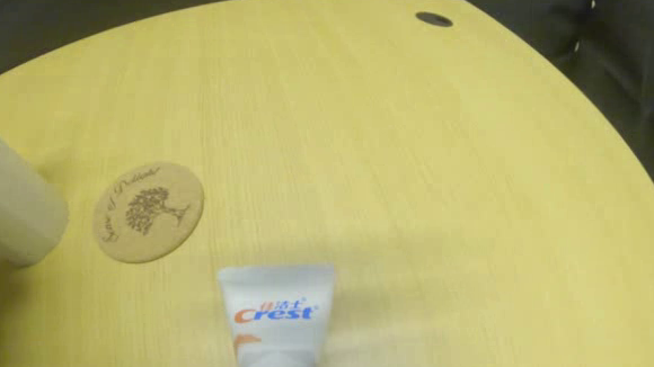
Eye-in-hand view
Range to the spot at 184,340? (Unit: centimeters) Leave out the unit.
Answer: 18.3
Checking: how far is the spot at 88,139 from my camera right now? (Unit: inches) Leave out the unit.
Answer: 11.9
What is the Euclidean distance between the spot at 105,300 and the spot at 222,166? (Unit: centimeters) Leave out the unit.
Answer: 13.9
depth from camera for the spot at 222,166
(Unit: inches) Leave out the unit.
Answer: 10.9
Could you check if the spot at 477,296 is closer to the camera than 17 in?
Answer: Yes.
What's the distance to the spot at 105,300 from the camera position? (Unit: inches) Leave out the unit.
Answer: 7.7
